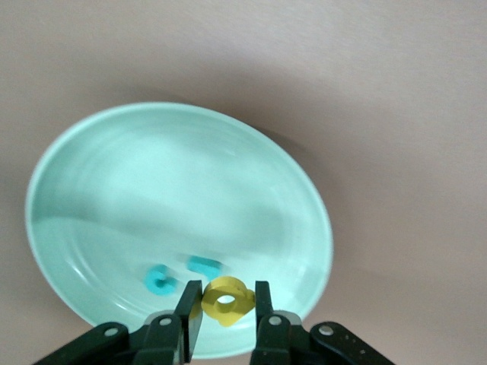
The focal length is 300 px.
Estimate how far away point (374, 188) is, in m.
0.195
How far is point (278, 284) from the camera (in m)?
0.220
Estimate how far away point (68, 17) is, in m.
0.162
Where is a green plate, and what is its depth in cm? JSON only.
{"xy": [114, 174], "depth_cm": 19.4}
